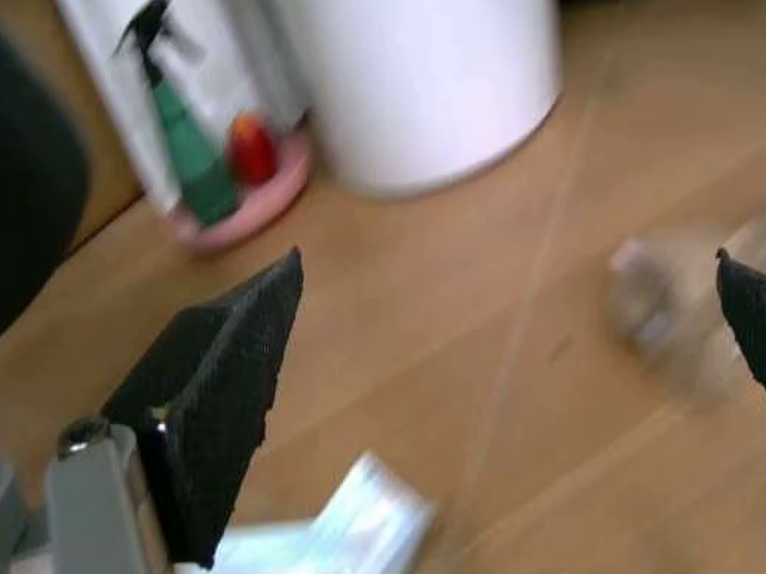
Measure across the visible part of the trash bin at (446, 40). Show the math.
Actual size ≈ 33.5 cm
Edges: (292, 50), (557, 34)
Apparent size = √((557 − 292)² + (50 − 34)²) = 265 px
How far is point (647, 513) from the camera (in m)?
0.280
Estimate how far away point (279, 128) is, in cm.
82.6
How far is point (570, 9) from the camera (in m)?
0.880
